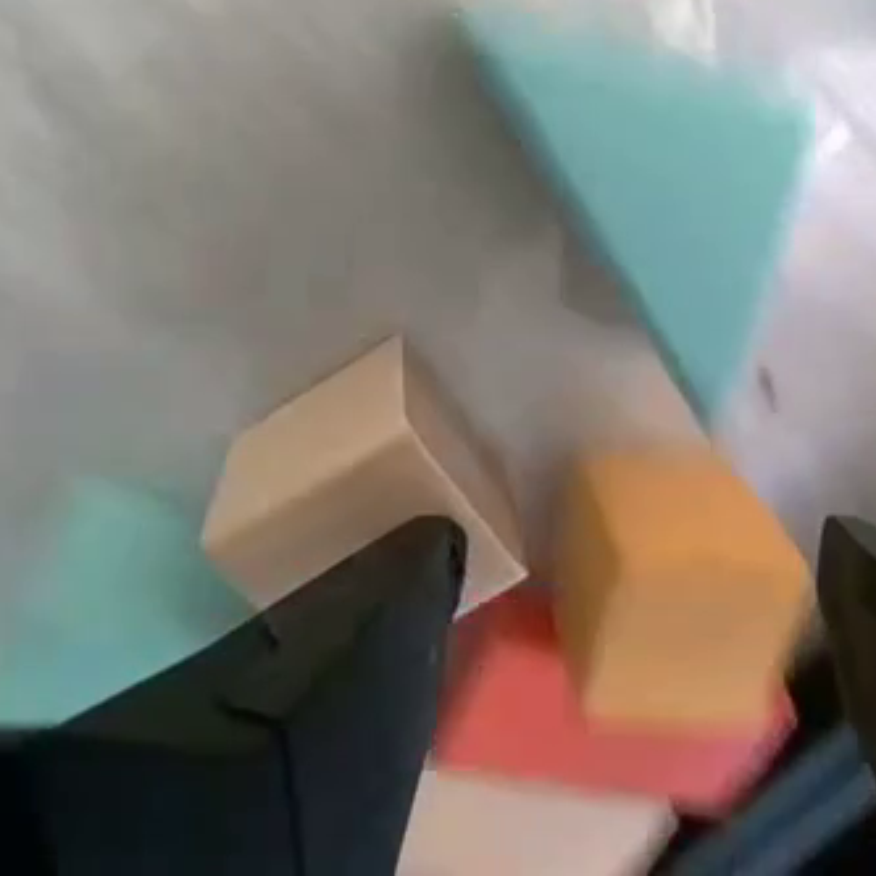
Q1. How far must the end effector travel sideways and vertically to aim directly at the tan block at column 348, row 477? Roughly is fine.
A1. left: 3 cm, up: 1 cm

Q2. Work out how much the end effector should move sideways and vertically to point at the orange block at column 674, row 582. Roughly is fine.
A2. right: 1 cm, down: 1 cm

